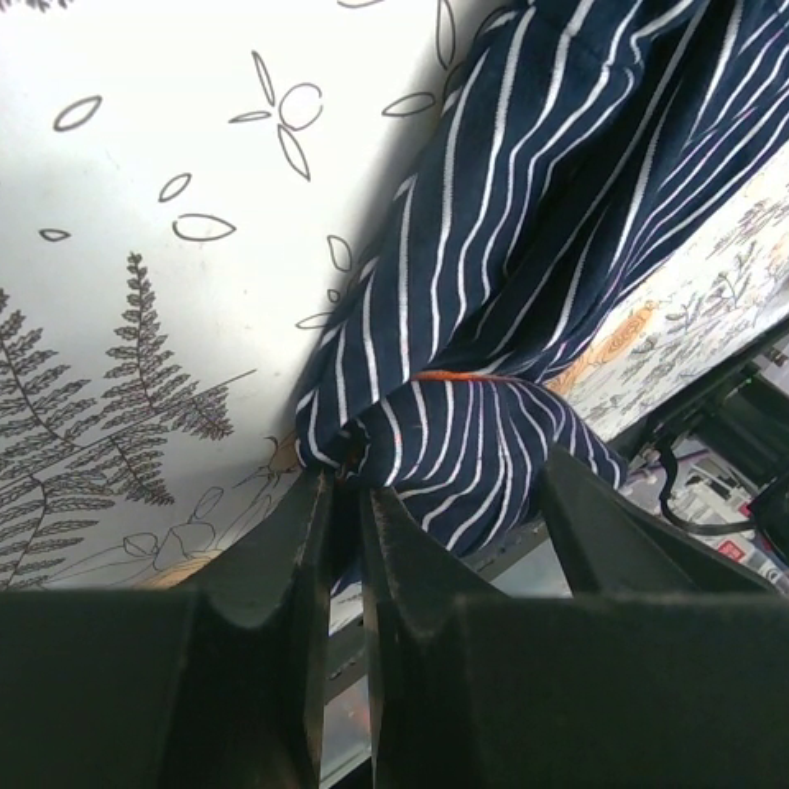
> For alignment with the striped cloth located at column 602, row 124, what lateral step should the arm take in m?
0.043 right
> How far is the striped cloth in front of your fingers, counting only the gripper's forward direction in m?
0.021
